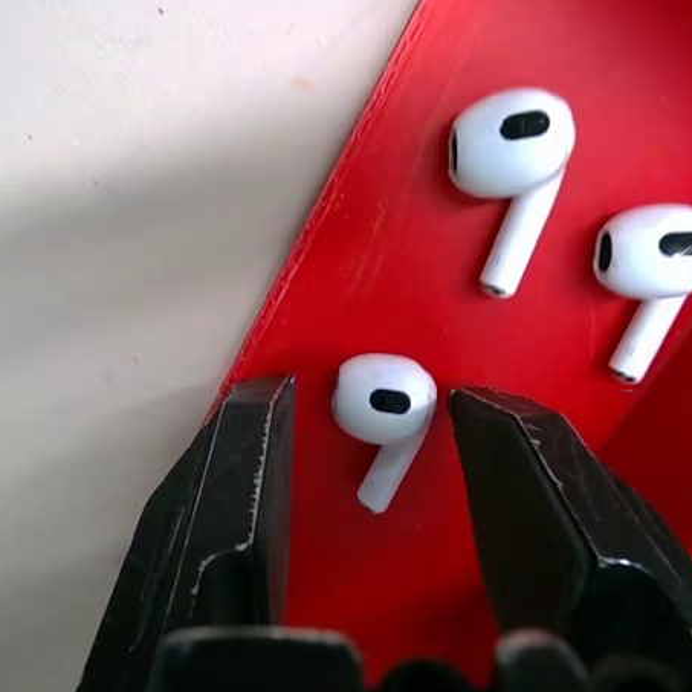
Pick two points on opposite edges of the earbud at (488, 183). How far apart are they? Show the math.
Physical size ≈ 1.7 cm
Opposite edges: (449, 170), (552, 204)
Apparent size = √((552 − 449)² + (204 − 170)²) = 108 px
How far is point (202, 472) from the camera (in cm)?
7.3
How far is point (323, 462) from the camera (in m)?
0.113
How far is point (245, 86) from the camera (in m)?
0.095
